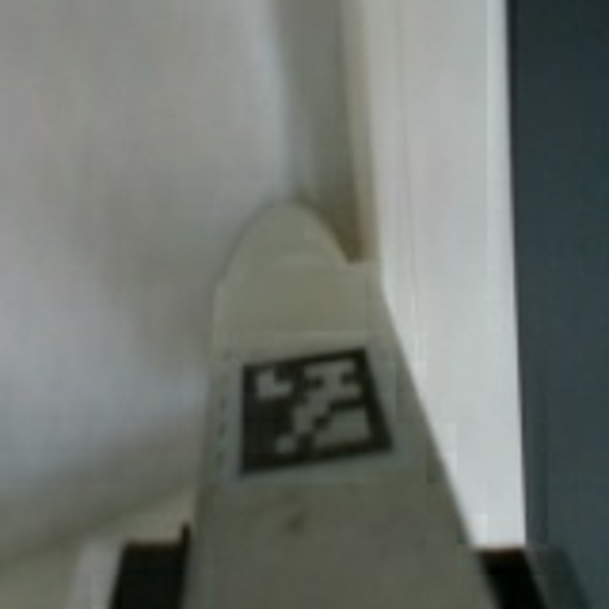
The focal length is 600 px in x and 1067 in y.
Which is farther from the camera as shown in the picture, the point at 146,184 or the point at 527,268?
the point at 527,268

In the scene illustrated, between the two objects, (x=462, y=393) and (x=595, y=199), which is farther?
(x=595, y=199)

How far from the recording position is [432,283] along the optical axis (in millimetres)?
121

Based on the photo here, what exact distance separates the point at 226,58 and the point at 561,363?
0.098 m

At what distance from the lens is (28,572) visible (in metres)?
0.144

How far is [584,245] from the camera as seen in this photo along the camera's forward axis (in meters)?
0.157

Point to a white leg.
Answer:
(314,416)

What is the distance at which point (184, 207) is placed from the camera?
0.136 m

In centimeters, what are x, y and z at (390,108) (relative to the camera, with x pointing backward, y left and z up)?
(-11.3, -1.6, 2.1)

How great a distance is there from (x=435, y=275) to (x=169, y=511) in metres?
0.071

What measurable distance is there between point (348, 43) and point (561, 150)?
6.0 centimetres

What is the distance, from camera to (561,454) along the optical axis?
0.167 metres

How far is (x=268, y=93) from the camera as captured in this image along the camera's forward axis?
13.4cm

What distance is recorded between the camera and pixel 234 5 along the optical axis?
130 millimetres

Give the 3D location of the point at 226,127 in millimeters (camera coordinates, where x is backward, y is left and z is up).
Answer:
(-134, 18, 23)

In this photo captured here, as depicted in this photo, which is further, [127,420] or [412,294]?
[127,420]

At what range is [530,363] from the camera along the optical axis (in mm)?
160

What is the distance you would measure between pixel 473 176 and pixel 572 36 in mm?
48
